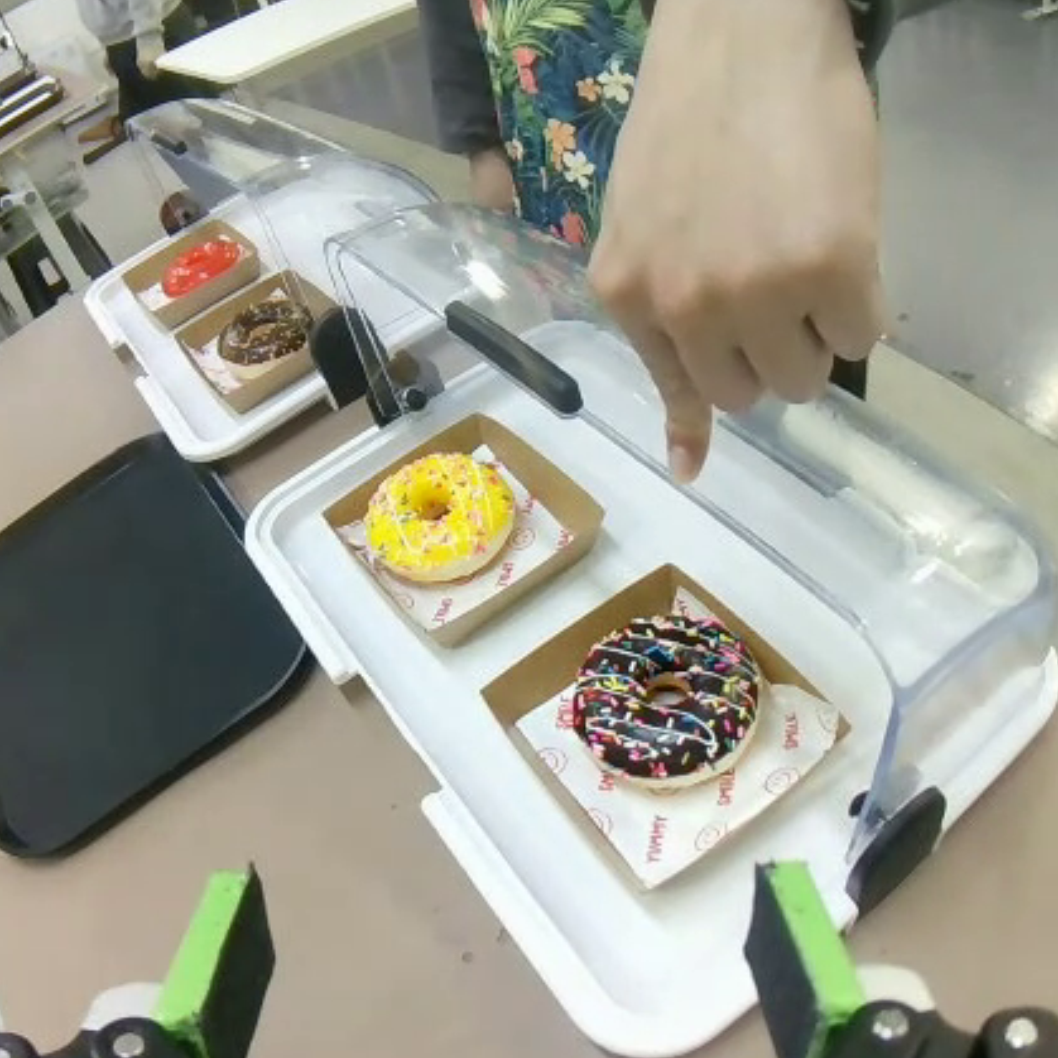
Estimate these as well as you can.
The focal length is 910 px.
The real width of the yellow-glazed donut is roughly 9.3cm.
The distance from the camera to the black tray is 61.6cm.
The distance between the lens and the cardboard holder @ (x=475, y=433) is 61.3cm.
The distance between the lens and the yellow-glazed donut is 56.8cm.
